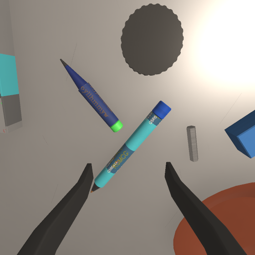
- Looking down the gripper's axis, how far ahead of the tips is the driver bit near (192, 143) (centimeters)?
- 1.2cm.
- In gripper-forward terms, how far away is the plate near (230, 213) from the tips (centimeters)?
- 0.8cm.
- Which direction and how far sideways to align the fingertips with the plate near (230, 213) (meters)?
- 0.141m to the right.
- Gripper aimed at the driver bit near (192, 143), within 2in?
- No.
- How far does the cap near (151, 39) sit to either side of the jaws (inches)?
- 0.7in to the right.
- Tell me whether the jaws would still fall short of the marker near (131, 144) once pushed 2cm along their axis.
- No.
